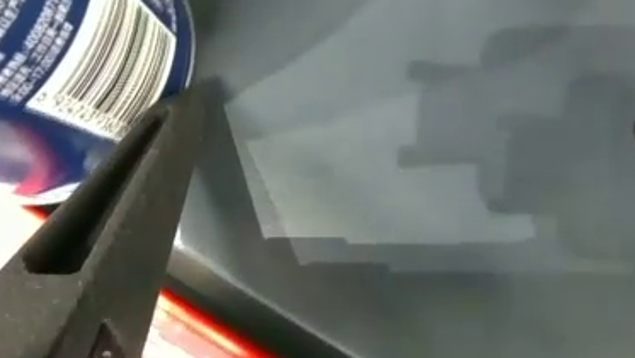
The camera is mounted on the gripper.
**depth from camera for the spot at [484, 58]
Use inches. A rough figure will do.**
5 in from the camera.

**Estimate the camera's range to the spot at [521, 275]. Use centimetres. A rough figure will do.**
The depth is 12 cm.

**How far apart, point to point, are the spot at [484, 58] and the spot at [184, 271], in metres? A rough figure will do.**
~0.09 m

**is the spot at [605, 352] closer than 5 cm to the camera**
no

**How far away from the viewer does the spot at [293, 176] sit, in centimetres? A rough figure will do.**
Roughly 13 cm.

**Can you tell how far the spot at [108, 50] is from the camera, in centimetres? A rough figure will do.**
Depth: 10 cm.

